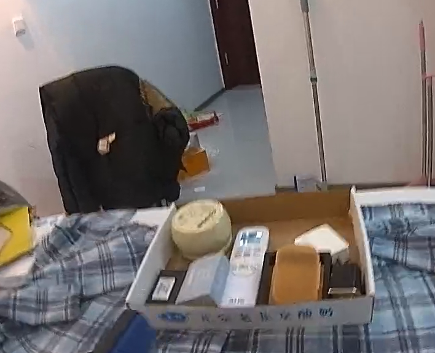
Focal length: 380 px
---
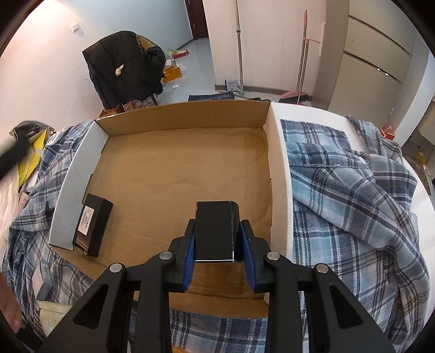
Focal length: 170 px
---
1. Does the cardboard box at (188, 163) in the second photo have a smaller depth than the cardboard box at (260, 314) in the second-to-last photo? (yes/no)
Yes.
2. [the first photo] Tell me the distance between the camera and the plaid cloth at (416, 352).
262 millimeters.
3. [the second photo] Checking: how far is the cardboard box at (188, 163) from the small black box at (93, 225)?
124 millimeters.
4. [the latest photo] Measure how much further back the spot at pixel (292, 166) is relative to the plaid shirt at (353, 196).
42 millimeters.
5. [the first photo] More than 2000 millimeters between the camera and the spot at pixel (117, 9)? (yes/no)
Yes.
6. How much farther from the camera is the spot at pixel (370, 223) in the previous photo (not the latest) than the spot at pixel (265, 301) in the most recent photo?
336 millimeters.
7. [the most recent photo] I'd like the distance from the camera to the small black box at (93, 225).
136 millimeters.
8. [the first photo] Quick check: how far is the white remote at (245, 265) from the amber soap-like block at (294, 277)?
77 millimeters.
